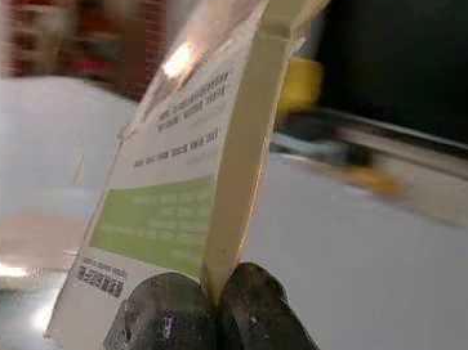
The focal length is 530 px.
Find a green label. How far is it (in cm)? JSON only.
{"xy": [156, 224], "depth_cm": 13.4}
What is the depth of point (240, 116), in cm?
9.6
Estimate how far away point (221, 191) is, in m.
0.10
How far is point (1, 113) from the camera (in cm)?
86.0
